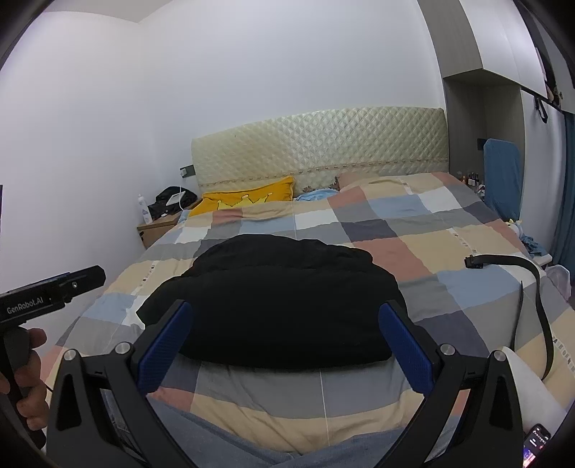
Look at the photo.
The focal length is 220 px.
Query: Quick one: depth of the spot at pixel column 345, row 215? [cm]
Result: Around 95.4 cm.
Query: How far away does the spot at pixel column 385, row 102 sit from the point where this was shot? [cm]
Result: Somewhere near 113.5 cm.
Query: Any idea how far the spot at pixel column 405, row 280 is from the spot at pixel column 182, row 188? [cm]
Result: Close to 174.2 cm.
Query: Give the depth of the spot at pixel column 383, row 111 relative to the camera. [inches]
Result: Estimated at 43.0 in.
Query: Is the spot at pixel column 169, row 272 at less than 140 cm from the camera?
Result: yes
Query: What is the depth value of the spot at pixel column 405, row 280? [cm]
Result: 53.2 cm, roughly.
